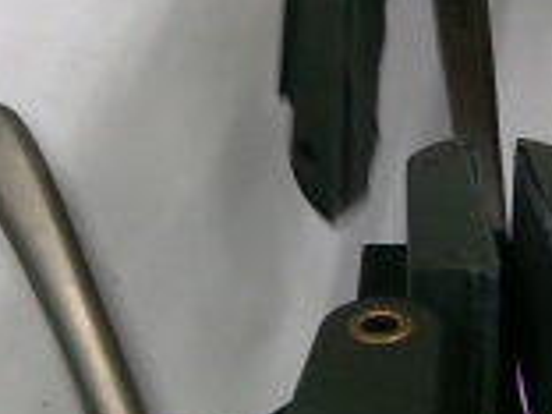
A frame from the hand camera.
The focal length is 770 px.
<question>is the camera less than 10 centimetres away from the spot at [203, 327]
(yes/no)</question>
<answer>No.</answer>
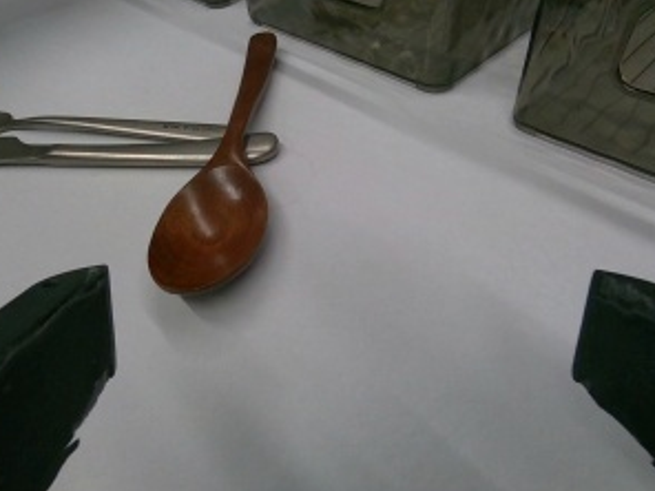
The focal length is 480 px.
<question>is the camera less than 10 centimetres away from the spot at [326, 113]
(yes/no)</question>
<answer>No.</answer>
